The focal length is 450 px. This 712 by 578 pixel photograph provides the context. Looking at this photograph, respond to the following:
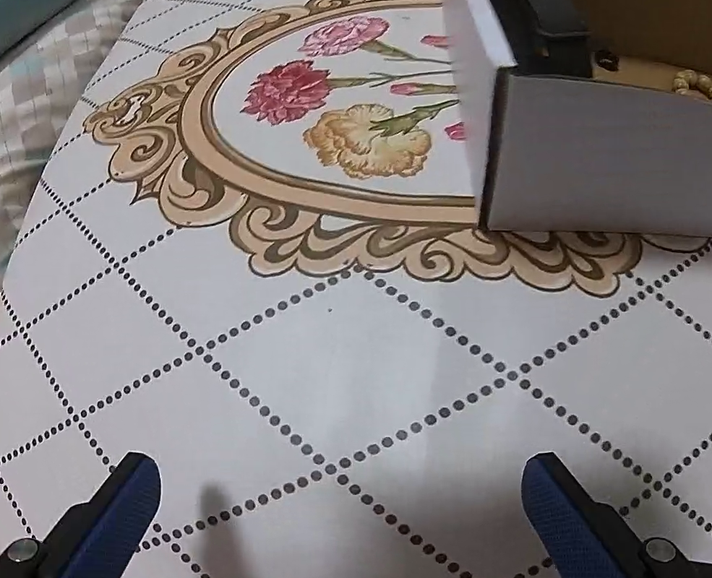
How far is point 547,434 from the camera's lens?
0.121 meters

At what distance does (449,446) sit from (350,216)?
0.290 feet

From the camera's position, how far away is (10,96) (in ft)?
0.799

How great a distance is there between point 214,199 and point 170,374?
0.248ft

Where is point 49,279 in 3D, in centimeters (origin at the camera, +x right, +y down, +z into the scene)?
(-14.8, -0.8, 17.8)

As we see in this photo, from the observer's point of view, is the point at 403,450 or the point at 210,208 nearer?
the point at 403,450

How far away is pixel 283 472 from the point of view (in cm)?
12.8

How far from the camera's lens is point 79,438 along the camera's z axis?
0.142 metres

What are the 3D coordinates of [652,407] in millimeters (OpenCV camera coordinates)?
(98, 36, 118)

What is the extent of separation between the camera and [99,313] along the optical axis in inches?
6.47

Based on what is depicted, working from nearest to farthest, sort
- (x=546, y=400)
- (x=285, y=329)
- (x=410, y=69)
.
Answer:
(x=546, y=400)
(x=285, y=329)
(x=410, y=69)

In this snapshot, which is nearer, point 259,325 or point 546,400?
point 546,400

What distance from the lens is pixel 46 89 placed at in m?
0.266

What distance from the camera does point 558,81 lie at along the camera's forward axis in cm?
8.8

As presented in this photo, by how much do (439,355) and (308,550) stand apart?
74mm

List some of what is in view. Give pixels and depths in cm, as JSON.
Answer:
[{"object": "box", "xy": [660, 169], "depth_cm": 11.0}]

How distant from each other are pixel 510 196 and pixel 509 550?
0.109 meters

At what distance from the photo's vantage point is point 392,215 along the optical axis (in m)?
0.161
